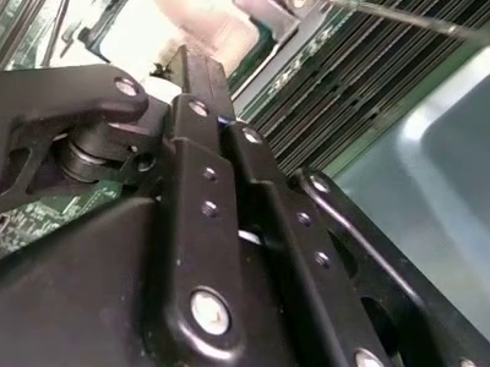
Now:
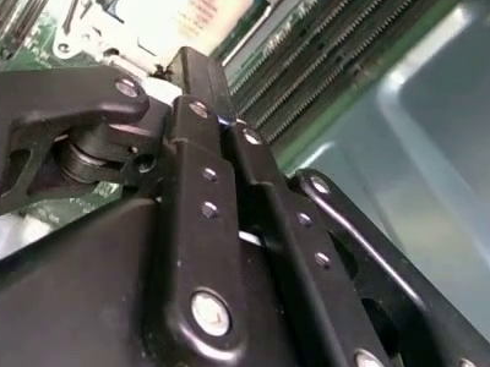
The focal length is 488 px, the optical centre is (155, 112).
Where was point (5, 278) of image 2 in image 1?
on the gripper
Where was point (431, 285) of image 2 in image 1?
on the gripper
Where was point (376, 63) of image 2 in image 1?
[397, 104]
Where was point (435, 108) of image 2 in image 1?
[467, 163]
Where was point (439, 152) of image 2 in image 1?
[474, 219]
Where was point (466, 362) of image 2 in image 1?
on the gripper
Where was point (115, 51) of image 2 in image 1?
hidden
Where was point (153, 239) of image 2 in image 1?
on the gripper
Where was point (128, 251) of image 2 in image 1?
on the gripper
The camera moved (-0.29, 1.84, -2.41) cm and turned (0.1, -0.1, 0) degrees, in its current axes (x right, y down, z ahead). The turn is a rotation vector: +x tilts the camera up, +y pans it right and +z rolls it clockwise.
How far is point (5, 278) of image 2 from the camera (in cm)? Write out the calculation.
In image 1: it moves with the camera, so can't triangulate
Depth by eye: about 6.2 cm
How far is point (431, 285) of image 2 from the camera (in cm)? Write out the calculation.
In image 1: it moves with the camera, so can't triangulate
Depth by eye: about 9.9 cm
